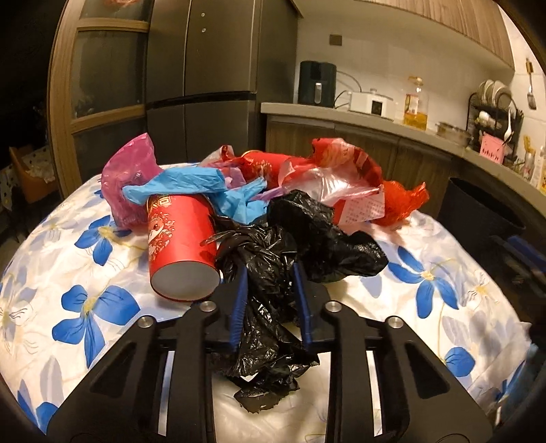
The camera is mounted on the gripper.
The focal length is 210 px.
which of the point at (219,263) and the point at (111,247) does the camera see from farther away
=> the point at (111,247)
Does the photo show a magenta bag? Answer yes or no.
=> yes
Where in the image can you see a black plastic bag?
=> (273,273)
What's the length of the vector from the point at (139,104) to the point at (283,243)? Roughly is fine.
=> approximately 1407 mm
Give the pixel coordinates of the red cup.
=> (181,239)
